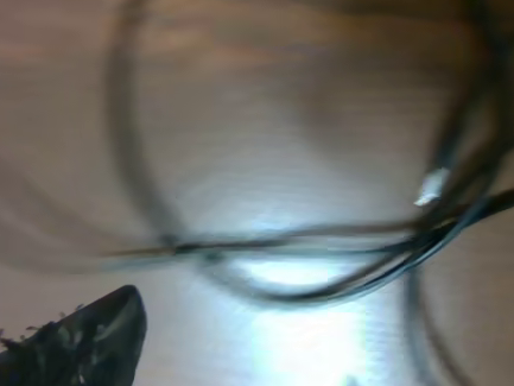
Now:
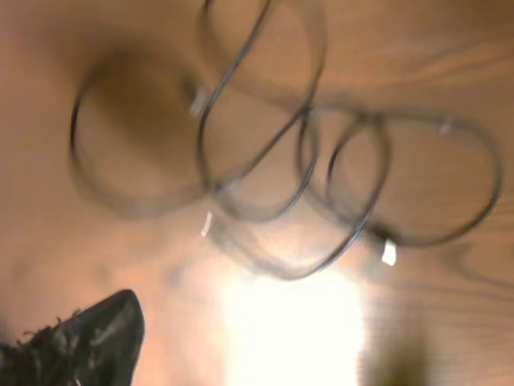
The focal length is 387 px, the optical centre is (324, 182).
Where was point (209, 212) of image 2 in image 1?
hidden
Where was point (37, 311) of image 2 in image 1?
out of view
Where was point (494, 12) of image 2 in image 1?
out of view
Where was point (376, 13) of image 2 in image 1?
out of view
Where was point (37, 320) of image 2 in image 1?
out of view
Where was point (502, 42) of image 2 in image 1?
out of view
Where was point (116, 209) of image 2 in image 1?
out of view
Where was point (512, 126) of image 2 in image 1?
out of view
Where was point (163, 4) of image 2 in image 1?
out of view
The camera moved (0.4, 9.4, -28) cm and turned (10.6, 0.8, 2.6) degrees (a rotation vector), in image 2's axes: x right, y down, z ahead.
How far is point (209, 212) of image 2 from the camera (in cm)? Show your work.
Match in image 1: hidden, so can't triangulate
Depth by eye ≈ 46.2 cm
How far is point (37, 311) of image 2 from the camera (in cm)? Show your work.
Match in image 1: out of view, so can't triangulate
Depth by eye ≈ 48.8 cm
